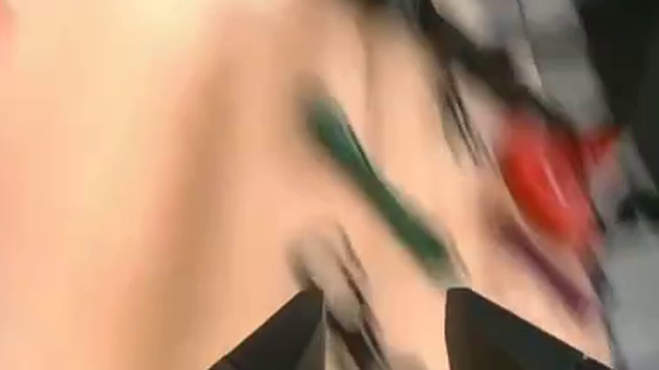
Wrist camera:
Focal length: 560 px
Say whether point (x=196, y=75) is located less than 6 inches from the camera that shot this. Answer yes or no. No.
How far does the camera sit from point (x=19, y=118)? 10.3 inches.
Is it more than 26 inches from the camera to point (x=111, y=127)? Answer yes or no. No.
At what distance from the camera does point (x=168, y=125) appear? 12.5 inches.
Which is the closer of the two, point (x=364, y=87) or point (x=21, y=66)? Point (x=21, y=66).
does point (x=601, y=336) exceed 50 inches in distance from the camera
Answer yes or no. No.
